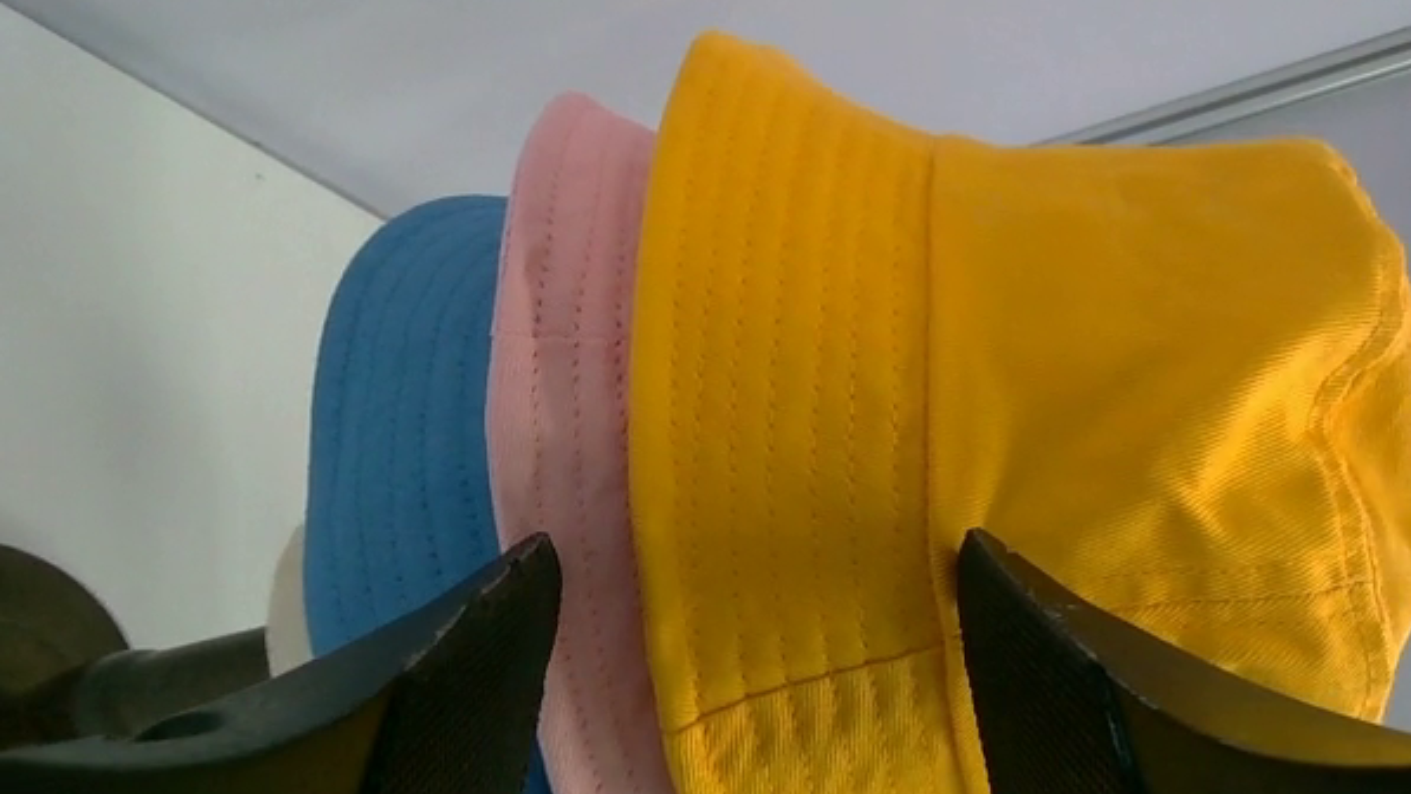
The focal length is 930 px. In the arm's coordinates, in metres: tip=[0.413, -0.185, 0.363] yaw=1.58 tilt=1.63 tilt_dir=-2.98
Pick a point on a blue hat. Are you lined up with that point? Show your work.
Blue hat: at (402, 409)
Going straight down, the gripper lands at: (733, 554)
Offset right in the image ~ -0.022 m
Offset up in the image ~ 0.038 m
Image right, in the arm's axes = (cos(yaw), sin(yaw)) = (cos(1.58), sin(1.58)) = (-0.009, 1.000)
Image up, in the arm's axes = (-sin(yaw), cos(yaw)) = (-1.000, -0.009)
Move = offset right * image right + offset up * image up = -0.022 * (-0.009, 1.000) + 0.038 * (-1.000, -0.009) = (-0.038, -0.022) m
Goal = tip + move = (0.413, -0.185) + (-0.038, -0.022) = (0.375, -0.207) m
Length of the move = sqrt((-0.038)**2 + (-0.022)**2) = 0.044 m
Lined up (within 0.02 m)? 0.044 >= 0.02, so no
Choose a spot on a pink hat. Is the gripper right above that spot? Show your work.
Pink hat: at (568, 386)
Going straight down, the gripper lands at: (733, 554)
Offset right in the image ~ -0.027 m
Offset up in the image ~ 0.020 m
Image right, in the arm's axes = (cos(yaw), sin(yaw)) = (cos(1.58), sin(1.58)) = (-0.009, 1.000)
Image up, in the arm's axes = (-sin(yaw), cos(yaw)) = (-1.000, -0.009)
Move = offset right * image right + offset up * image up = -0.027 * (-0.009, 1.000) + 0.020 * (-1.000, -0.009) = (-0.020, -0.027) m
Goal = tip + move = (0.413, -0.185) + (-0.020, -0.027) = (0.393, -0.212) m
Length of the move = sqrt((-0.020)**2 + (-0.027)**2) = 0.034 m
Lined up (within 0.02 m)? 0.034 >= 0.02, so no
